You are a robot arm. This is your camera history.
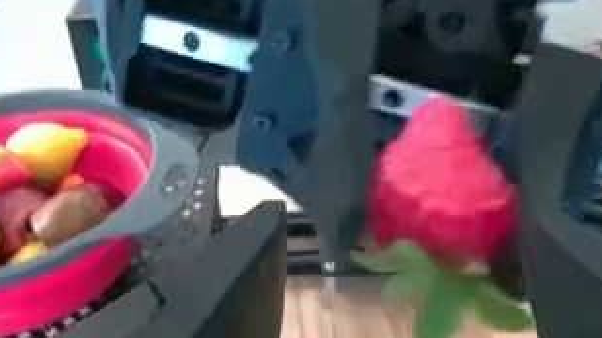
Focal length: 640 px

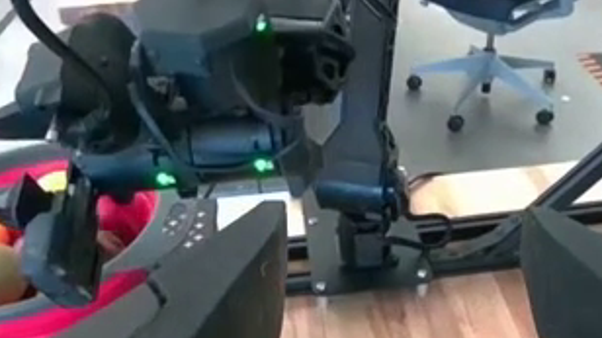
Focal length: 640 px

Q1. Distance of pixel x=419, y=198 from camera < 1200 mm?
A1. Yes.

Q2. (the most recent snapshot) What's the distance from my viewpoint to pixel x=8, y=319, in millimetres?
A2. About 408 mm.

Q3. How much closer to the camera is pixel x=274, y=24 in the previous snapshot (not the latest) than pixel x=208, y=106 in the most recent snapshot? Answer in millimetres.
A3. 171 mm.

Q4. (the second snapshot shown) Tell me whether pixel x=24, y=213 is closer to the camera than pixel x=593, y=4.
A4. Yes.

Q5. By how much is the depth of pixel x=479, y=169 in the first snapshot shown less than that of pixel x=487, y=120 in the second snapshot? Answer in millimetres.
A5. 2592 mm.

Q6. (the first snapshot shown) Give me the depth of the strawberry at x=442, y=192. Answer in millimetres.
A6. About 121 mm.

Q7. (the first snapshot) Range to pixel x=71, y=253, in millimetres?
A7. About 350 mm.

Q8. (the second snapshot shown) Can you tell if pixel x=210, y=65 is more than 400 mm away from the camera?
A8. No.

